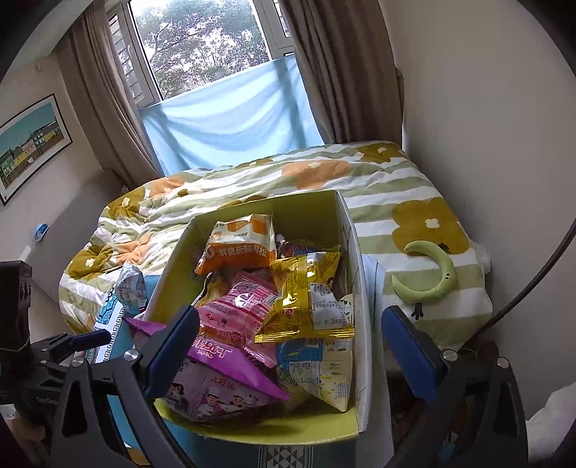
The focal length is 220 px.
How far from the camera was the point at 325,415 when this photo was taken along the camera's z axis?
151 mm

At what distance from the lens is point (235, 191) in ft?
3.177

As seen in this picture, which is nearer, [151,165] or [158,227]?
[158,227]

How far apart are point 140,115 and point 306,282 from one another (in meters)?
1.755

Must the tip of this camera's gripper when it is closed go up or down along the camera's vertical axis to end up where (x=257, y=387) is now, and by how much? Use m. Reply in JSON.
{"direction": "down", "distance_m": 0.070}

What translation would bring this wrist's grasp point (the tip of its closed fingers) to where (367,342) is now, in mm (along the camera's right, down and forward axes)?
(59, 38, 22)

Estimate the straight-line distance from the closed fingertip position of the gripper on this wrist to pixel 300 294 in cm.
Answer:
5.7

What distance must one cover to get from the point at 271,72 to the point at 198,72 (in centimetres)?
48.4

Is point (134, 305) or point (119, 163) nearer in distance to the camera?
point (134, 305)

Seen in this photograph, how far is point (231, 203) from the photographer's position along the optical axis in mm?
920

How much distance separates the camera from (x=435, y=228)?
21.82 inches

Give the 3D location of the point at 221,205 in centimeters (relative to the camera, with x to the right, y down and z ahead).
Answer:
(-29.3, -18.2, 93.6)

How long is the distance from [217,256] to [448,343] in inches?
21.31

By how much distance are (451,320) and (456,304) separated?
4.0cm

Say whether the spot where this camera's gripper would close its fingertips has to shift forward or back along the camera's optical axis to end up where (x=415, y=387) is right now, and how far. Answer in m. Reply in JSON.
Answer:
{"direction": "back", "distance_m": 0.062}

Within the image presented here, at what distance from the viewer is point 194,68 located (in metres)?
0.994

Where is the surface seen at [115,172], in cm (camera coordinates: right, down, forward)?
(-135.9, -58.1, 126.6)

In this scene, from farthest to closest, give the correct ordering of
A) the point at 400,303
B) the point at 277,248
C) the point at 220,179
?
the point at 220,179 > the point at 400,303 > the point at 277,248

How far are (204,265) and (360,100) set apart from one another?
126.4cm

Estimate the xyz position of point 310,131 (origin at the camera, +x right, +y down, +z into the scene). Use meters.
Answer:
(0.147, -0.758, 1.315)

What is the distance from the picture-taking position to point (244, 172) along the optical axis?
1068 millimetres

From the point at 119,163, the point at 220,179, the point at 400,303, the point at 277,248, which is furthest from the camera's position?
the point at 119,163

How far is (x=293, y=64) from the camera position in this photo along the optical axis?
1.000 m

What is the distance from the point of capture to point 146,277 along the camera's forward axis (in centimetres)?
49.6

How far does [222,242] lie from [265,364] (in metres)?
0.161

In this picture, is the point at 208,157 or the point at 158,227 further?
the point at 208,157

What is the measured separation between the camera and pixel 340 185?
0.828 metres
